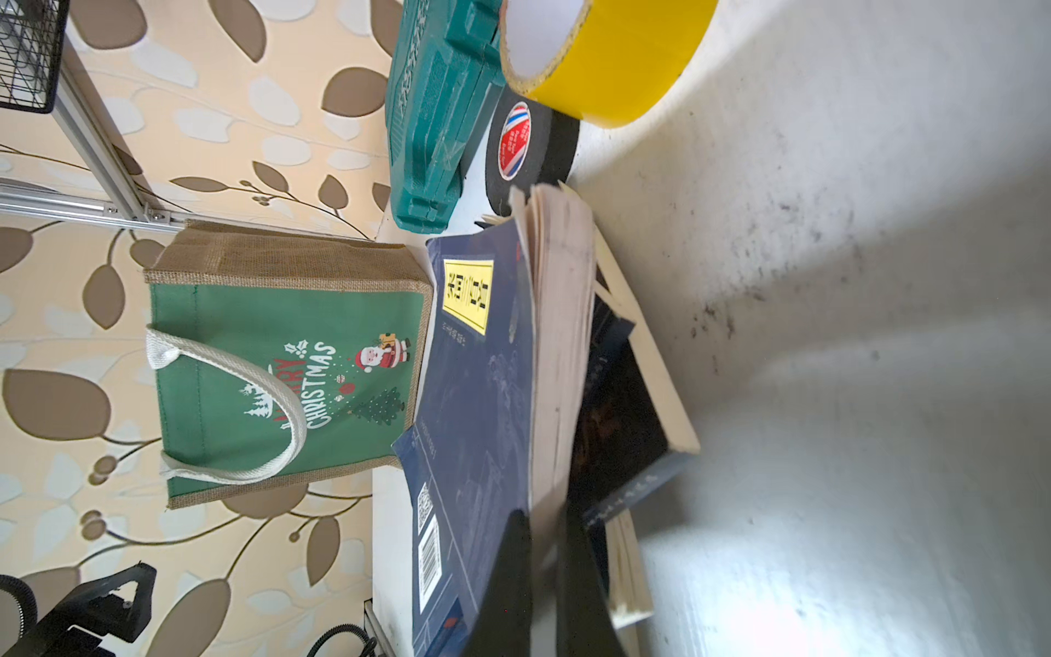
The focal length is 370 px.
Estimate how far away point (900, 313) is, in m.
0.091
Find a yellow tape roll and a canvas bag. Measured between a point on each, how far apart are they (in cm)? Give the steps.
Yellow tape roll: at (618, 62), depth ≈ 14.4 cm
Canvas bag: at (286, 334), depth ≈ 39.2 cm
Gap across the image ≈ 31.6 cm
Depth gap = 39.2 - 14.4 = 24.8 cm
Distance = √(gap across the image² + depth gap²) = √(31.6² + 24.8²) = 40.2 cm
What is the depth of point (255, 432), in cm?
41.2
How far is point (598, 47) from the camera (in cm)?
13.8
